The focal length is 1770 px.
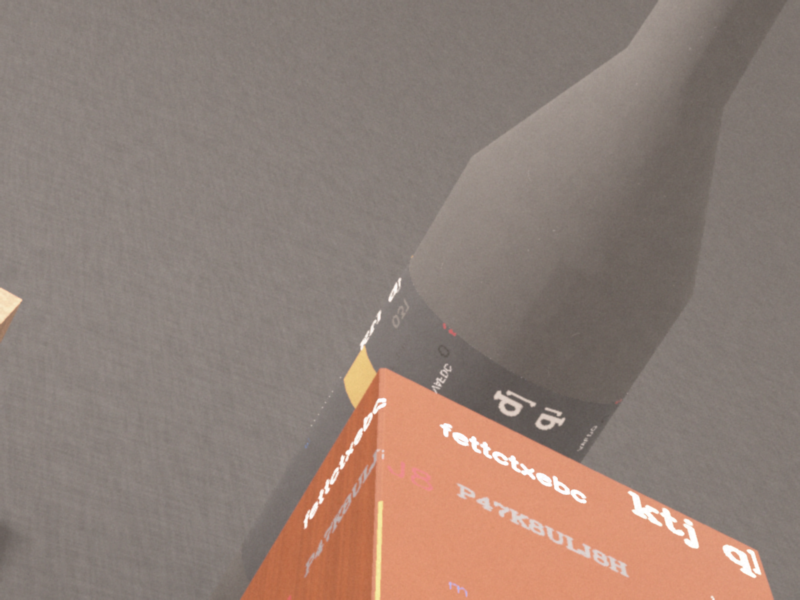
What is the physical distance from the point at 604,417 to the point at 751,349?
2.133ft

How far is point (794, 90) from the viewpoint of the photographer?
2.07m

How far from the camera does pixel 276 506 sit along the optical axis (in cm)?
54.6

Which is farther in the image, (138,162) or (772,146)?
(772,146)

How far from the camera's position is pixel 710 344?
3.643 feet

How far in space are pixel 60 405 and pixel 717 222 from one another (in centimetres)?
81.4

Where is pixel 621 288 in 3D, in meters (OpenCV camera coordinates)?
(0.061, -0.003, 0.484)

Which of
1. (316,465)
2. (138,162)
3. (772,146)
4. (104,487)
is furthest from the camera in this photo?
(772,146)

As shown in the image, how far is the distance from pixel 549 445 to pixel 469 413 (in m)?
0.22

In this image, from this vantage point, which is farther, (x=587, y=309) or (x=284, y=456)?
(x=284, y=456)

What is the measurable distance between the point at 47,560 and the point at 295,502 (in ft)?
0.31

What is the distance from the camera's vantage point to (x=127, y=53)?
1.02 m

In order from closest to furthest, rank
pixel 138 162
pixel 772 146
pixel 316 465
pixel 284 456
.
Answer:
pixel 316 465 < pixel 284 456 < pixel 138 162 < pixel 772 146

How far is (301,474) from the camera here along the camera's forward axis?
0.54 metres

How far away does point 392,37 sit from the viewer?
135.2cm

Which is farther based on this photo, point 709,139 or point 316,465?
point 316,465

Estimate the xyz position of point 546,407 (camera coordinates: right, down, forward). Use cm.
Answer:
(4.1, 3.0, 49.9)

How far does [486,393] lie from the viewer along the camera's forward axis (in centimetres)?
49.8

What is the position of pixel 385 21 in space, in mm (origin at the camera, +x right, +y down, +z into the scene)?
(-11, -218, 1382)

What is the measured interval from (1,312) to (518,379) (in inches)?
6.33

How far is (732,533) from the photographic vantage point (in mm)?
876

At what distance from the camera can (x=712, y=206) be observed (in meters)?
1.41
